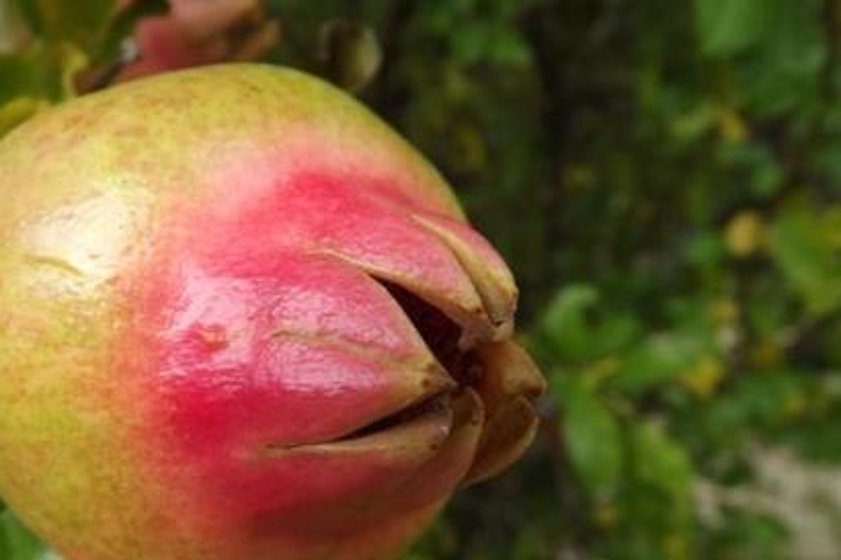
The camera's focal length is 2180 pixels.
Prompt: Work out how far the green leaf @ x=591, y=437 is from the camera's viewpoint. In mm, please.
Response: 746 millimeters.

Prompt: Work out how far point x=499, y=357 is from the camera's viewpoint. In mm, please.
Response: 441 millimeters.

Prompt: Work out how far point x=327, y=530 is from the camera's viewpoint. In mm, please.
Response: 445 millimeters.

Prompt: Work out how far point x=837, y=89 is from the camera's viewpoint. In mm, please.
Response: 909 millimeters.

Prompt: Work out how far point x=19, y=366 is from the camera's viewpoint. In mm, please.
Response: 450 millimeters.

